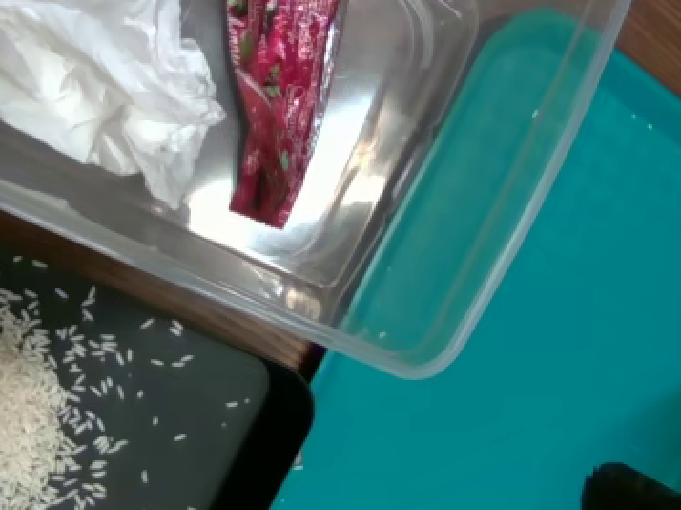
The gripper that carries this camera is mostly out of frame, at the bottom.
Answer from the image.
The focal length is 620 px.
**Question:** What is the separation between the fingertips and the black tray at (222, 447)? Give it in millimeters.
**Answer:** ~236 mm

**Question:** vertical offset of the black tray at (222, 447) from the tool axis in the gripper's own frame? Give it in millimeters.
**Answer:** down by 153 mm

